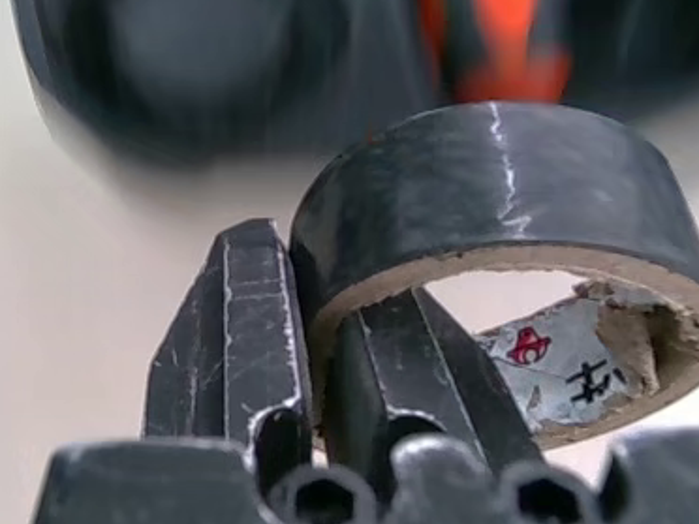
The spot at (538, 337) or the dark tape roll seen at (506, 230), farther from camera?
spot at (538, 337)
